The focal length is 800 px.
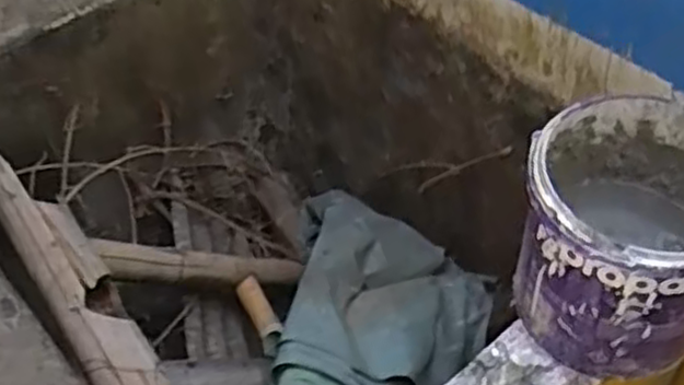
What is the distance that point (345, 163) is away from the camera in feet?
4.835

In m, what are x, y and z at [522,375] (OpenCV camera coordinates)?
(0.165, 0.167, 0.724)

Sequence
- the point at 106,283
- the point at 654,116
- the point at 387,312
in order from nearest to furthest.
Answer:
the point at 654,116 < the point at 106,283 < the point at 387,312

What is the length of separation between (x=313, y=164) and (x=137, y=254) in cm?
56.1

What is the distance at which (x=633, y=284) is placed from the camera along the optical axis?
24.05 inches

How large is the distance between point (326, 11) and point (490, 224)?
451 millimetres

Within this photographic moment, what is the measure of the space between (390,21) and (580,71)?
1.086 ft

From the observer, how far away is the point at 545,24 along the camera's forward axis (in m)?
0.933

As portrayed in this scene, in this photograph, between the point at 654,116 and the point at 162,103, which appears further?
the point at 162,103

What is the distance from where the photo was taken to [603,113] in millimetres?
707

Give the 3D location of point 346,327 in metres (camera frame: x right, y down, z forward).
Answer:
(0.006, 0.181, 1.070)

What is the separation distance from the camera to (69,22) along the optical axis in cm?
112.8

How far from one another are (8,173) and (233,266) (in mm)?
375

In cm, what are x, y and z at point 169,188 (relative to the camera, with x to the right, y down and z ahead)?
(-30.0, -0.7, 139.8)

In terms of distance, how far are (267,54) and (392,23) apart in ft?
1.151

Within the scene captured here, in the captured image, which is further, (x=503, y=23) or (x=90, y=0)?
(x=90, y=0)

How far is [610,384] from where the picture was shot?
732 mm

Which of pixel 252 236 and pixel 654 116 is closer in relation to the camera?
pixel 654 116

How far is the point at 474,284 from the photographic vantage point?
3.926ft

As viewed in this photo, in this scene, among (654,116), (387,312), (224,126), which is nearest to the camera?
(654,116)

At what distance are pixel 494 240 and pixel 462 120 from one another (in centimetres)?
25.9

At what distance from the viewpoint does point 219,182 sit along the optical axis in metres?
1.558

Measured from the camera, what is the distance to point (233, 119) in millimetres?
1483
